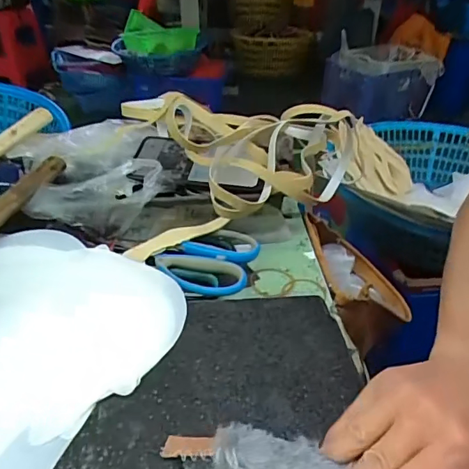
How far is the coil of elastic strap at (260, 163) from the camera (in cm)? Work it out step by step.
Edge pixels: (125, 252), (410, 177)
True size ≈ 33.4 cm
Size in the image = √((410 - 125)² + (252 - 177)²) = 295 px
Focal length ≈ 470 px
Distance from the camera = focal length · true size / size in the image = 470 · 33.4 / 295 = 53.2 cm
